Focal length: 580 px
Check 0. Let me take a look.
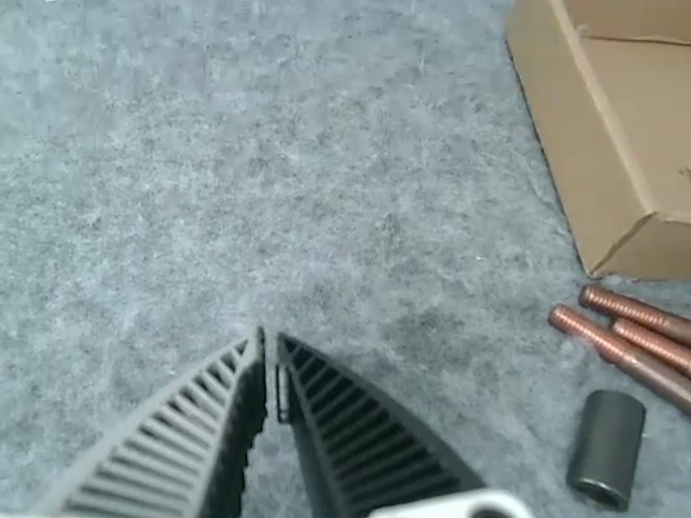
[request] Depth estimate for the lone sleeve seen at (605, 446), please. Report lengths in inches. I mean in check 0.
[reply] 7.1 inches
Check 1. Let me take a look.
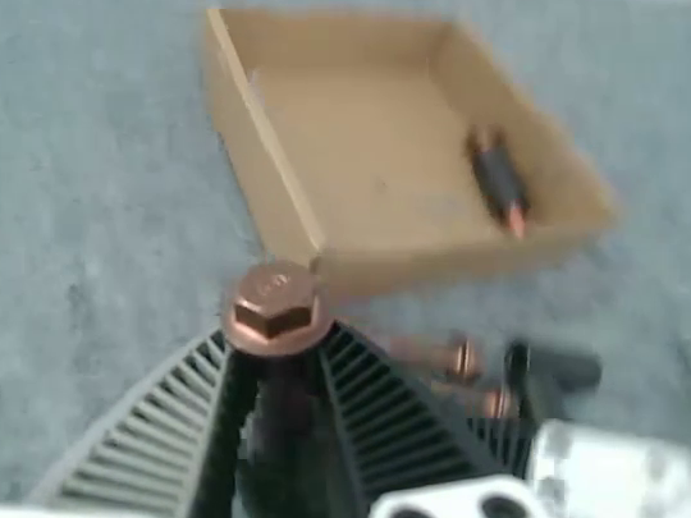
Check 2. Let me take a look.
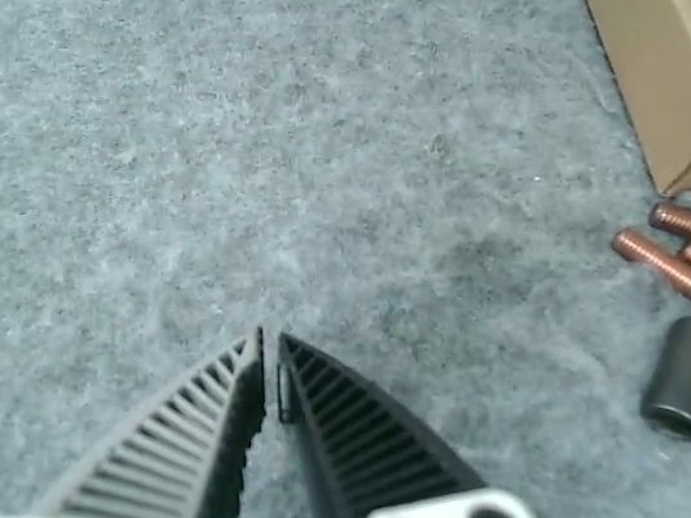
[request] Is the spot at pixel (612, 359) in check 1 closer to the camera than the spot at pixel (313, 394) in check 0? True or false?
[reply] false
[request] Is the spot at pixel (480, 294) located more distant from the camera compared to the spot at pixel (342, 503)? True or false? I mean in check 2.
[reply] true
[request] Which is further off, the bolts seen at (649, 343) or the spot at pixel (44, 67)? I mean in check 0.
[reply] the spot at pixel (44, 67)
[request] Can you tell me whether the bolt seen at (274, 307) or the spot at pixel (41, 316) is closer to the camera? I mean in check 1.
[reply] the bolt seen at (274, 307)
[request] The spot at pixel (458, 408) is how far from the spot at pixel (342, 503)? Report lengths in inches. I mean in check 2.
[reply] 3.5 inches
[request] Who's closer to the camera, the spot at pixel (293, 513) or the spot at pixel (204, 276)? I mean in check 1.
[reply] the spot at pixel (293, 513)
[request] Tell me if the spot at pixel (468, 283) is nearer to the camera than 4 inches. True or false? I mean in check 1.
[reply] false
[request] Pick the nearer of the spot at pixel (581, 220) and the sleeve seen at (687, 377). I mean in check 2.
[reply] the sleeve seen at (687, 377)
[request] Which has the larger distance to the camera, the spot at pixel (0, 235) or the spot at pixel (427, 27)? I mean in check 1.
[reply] the spot at pixel (427, 27)
